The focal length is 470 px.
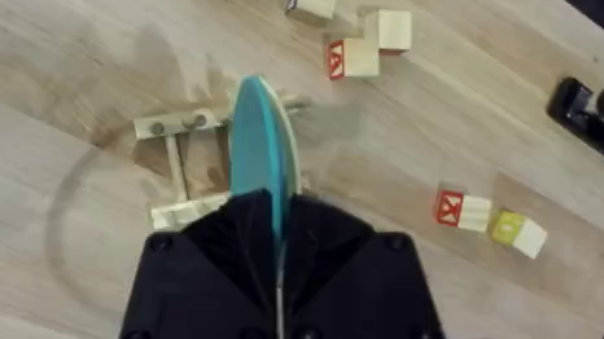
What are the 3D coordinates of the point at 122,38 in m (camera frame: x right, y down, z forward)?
(-0.133, -0.097, 0.344)

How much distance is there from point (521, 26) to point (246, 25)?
269 millimetres

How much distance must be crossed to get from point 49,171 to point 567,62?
18.99 inches

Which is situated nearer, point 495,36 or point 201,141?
point 201,141

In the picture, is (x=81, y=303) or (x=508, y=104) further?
(x=508, y=104)

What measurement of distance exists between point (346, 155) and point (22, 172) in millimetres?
252

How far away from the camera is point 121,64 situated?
0.344 m

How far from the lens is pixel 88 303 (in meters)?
0.348

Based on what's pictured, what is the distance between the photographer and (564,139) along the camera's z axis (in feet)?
1.614

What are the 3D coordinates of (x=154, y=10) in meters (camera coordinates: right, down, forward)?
(-0.110, -0.119, 0.350)

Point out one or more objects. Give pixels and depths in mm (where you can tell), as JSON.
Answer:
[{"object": "wooden rack", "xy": [178, 171], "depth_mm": 354}, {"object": "teal plate", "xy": [258, 159]}, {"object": "cream plate", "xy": [296, 159]}]

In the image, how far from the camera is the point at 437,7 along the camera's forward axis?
43.1 cm

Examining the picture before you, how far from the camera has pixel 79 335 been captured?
347 millimetres

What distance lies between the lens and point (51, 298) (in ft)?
1.111

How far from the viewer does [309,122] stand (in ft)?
1.303

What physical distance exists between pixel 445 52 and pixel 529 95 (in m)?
0.103

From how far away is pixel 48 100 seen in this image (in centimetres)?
32.9

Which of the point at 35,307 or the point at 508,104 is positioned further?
the point at 508,104
